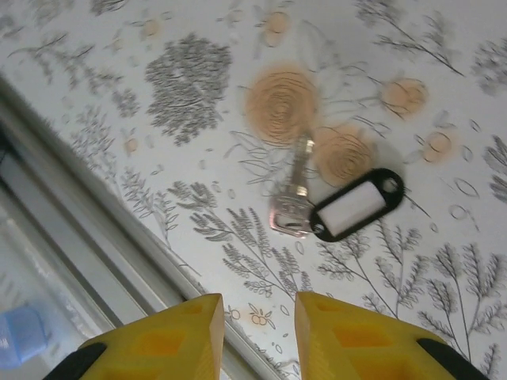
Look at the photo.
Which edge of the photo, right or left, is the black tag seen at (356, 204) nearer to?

right

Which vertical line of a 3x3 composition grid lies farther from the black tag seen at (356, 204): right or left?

left

